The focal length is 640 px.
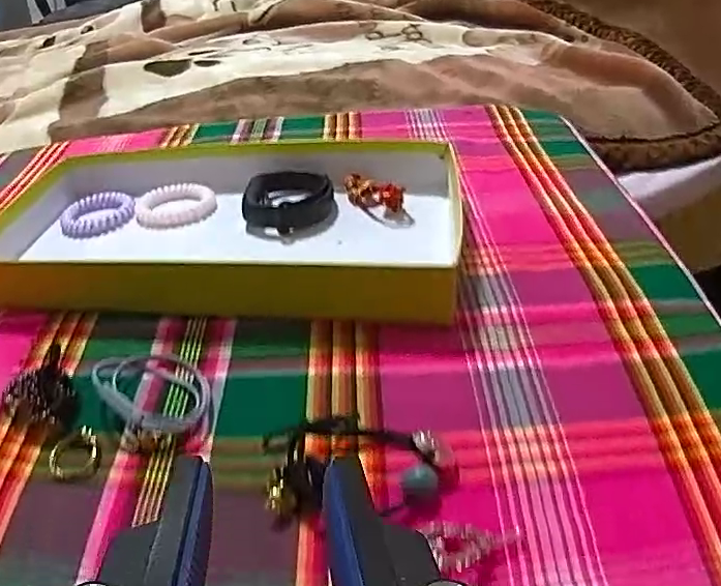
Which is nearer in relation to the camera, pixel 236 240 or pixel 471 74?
pixel 236 240

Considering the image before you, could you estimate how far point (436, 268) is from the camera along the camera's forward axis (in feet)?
0.921

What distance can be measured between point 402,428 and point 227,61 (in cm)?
79.8

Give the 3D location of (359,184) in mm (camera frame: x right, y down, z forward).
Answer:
(0, -69, 405)

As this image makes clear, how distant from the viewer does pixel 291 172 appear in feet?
1.352

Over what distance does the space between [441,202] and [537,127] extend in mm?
171

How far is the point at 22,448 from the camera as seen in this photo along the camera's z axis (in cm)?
23.9

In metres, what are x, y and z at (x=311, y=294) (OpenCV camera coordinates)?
(-0.023, 0.001, 0.297)

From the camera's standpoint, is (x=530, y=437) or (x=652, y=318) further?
(x=652, y=318)

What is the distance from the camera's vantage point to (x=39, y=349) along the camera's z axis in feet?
0.967

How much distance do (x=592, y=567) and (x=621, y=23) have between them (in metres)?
0.916

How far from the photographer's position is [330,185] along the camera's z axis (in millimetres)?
393

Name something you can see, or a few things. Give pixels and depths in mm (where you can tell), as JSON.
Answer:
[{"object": "lilac coil band", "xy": [99, 218]}, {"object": "red knotted charm", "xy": [373, 193], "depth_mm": 401}, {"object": "gold ring", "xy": [73, 457]}, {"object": "teal bead", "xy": [421, 481], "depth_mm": 216}, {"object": "yellow-green box", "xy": [211, 281], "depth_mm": 298}, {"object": "pink coil band", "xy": [177, 208]}]

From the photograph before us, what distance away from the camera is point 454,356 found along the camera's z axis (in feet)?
0.925

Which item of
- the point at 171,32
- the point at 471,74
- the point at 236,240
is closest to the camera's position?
the point at 236,240

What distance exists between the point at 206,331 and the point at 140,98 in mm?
649

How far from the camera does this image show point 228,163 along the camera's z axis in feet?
1.390

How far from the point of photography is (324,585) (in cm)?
19.0
